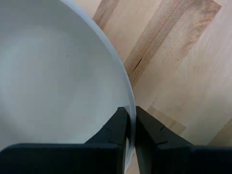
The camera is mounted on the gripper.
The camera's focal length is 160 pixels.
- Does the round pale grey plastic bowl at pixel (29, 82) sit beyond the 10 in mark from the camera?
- no
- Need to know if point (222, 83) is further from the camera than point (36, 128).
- no
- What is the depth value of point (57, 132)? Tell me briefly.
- Roughly 6.4 in.
